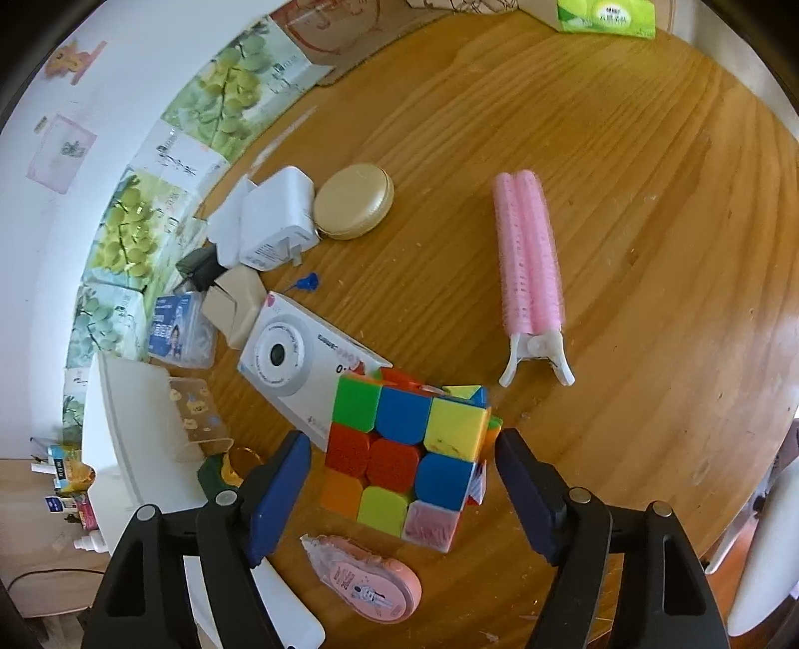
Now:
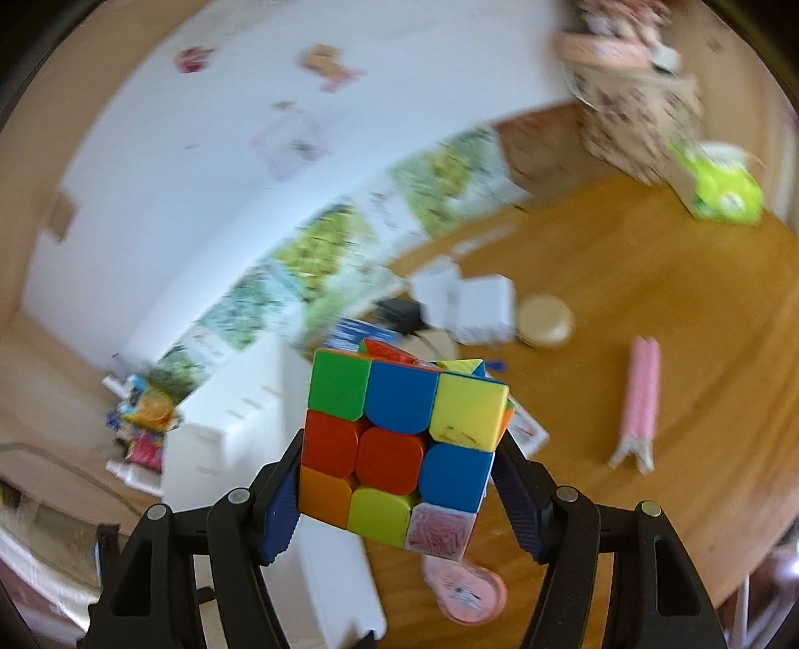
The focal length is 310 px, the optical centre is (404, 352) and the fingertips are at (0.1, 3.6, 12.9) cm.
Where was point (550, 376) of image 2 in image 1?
[376, 270]
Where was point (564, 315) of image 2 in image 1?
[378, 180]
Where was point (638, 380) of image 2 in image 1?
[517, 237]
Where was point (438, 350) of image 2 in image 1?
[232, 294]
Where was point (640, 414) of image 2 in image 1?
[533, 292]
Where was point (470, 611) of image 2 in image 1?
[381, 610]
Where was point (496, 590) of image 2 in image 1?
[398, 585]
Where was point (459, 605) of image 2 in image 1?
[366, 604]
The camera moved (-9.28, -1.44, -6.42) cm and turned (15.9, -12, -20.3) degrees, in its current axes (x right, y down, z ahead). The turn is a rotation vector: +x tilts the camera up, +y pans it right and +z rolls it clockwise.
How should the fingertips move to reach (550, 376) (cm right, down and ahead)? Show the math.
In image 1: (376, 270)
Lens distortion: too large to triangulate
Estimated depth ≈ 23.9 cm
Right of the camera ≈ 12.2 cm
Down from the camera ≈ 2.0 cm
From the fingertips = (right, down, depth) - fingertips = (12.2, 2.0, 23.9) - (0.1, 3.6, 12.9) = (12.1, -1.6, 11.0) cm
Would the fingertips close on that exact spot? no
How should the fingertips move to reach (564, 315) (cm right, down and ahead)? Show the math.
In image 1: (378, 180)
Lens distortion: too large to triangulate
Estimated depth ≈ 24.3 cm
Right of the camera ≈ 13.9 cm
Down from the camera ≈ -3.3 cm
From the fingertips = (right, down, depth) - fingertips = (13.9, -3.3, 24.3) - (0.1, 3.6, 12.9) = (13.8, -6.9, 11.4) cm
Would the fingertips close on that exact spot? no
